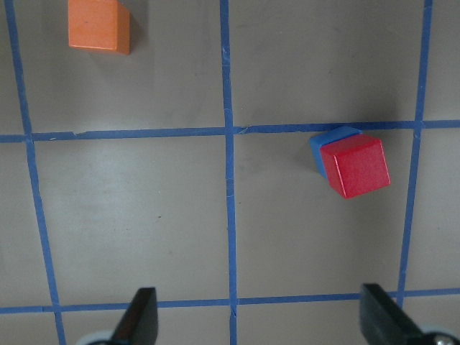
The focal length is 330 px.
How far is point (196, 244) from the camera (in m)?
0.443
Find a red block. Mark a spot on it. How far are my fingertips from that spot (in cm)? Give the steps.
Where the fingertips would meet: at (256, 293), depth ≈ 16.0 cm
Red block: at (355, 164), depth ≈ 32.8 cm
Forward = object depth - fingertip depth = 32.8 - 16.0 = 16.8 cm
Right of the fingertips ≈ 11.0 cm
Down from the fingertips ≈ -6.6 cm
Distance = √(forward² + right² + down²) = √(16.8² + 11.0² + (-6.6)²) = 21.1 cm
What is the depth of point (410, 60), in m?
0.394
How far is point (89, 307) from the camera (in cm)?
45.8
